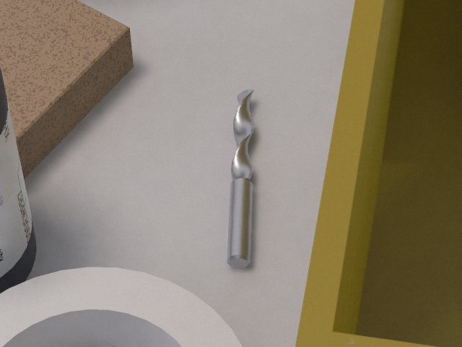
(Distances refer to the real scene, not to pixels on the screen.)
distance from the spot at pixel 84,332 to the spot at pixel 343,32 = 7 inches
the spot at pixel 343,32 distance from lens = 24 inches
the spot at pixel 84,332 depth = 20 inches
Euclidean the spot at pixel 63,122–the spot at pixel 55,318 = 4 inches
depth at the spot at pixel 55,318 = 20 inches
